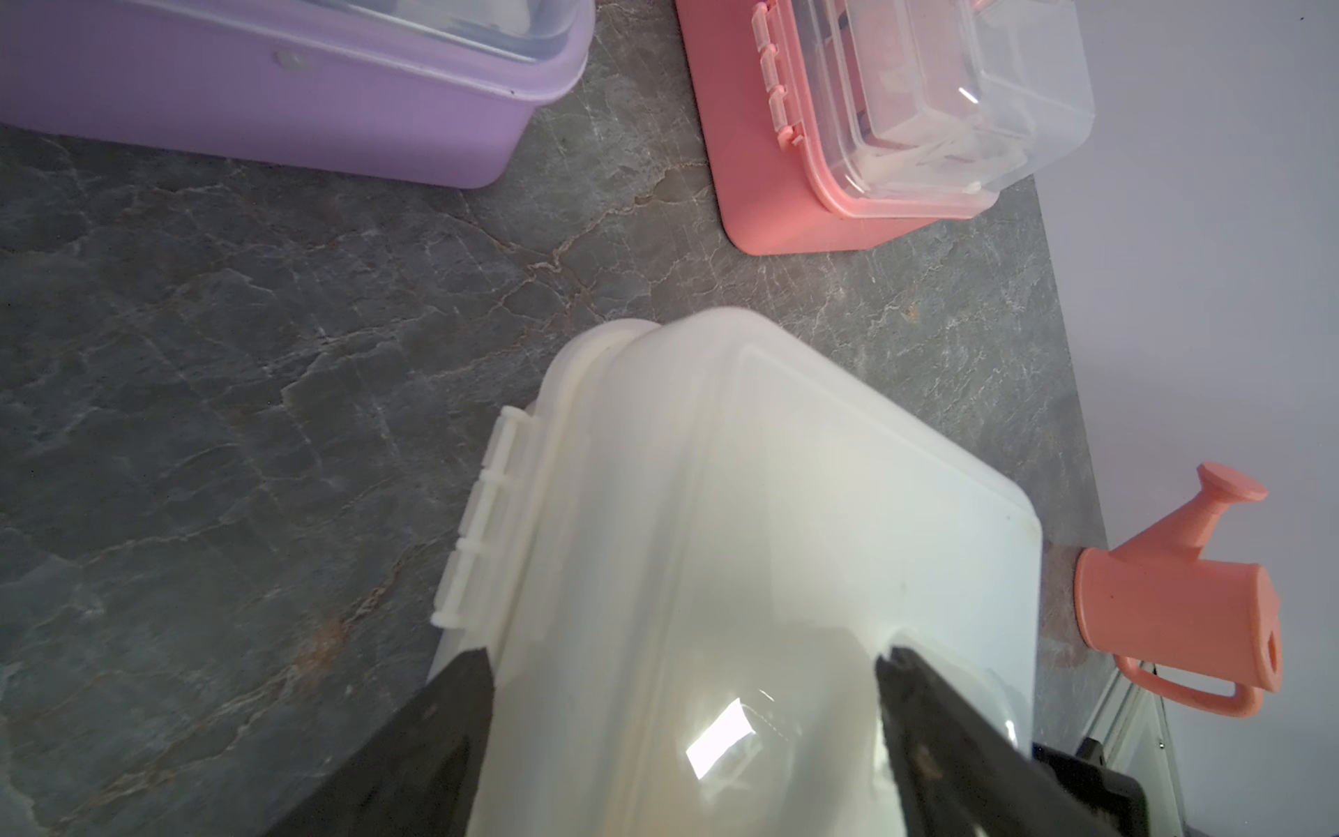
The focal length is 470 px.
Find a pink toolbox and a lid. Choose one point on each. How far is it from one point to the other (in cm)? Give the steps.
Pink toolbox: pixel (881, 111), depth ≈ 18.9 cm
Lid: pixel (941, 91), depth ≈ 17.1 cm
Offset in the image plane ≈ 1.5 cm
Depth offset = 18.9 − 17.1 = 1.8 cm
Straight-line distance = √(offset in the image plane² + depth offset²) = √(1.5² + 1.8²) = 2.3 cm
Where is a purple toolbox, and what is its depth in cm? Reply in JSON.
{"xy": [383, 88], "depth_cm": 12.3}
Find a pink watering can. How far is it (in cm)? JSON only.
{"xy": [1169, 608], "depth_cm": 41.2}
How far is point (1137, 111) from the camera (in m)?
0.480
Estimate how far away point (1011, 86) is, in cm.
17.7
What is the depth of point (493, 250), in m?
0.189
